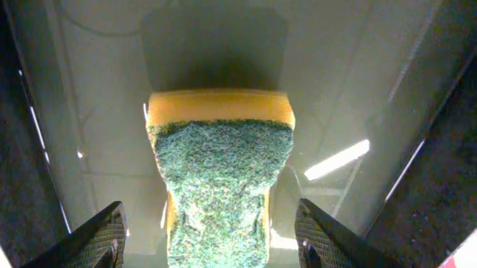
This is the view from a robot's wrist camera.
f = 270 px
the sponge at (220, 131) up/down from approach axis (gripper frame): 27 millimetres up
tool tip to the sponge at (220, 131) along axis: 12 millimetres
